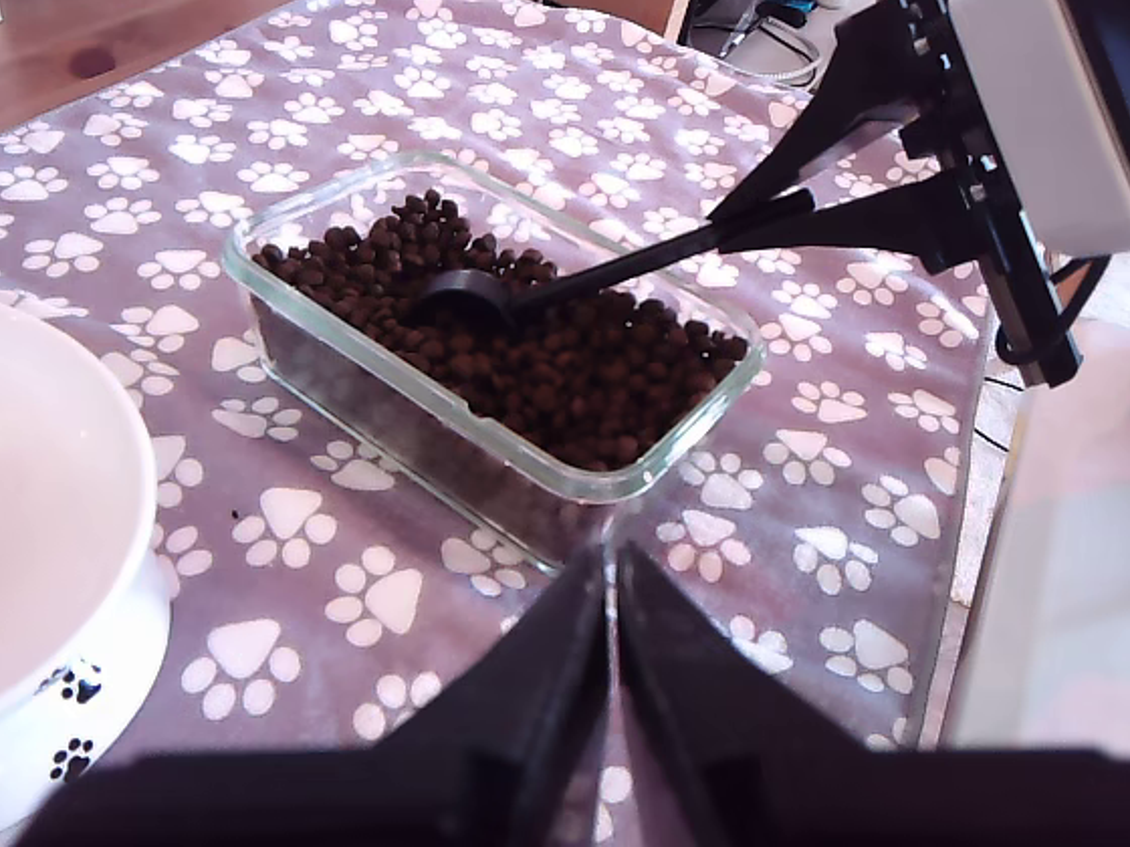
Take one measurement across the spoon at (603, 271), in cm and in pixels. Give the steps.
True size ≈ 13.6 cm
Edges: (413, 315), (772, 232)
Size in pixels = √((772 - 413)² + (315 - 232)²) = 368 px
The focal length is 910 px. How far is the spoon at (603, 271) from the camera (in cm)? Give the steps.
Depth = focal length × true size / size in pixels = 910 × 13.6 / 368 = 33.6 cm
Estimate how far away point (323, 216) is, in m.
0.371
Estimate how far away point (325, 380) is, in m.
0.338
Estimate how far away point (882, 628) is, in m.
0.322
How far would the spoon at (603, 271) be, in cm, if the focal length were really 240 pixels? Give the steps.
Depth = focal length × true size / size in pixels = 240 × 13.6 / 368 = 8.9 cm
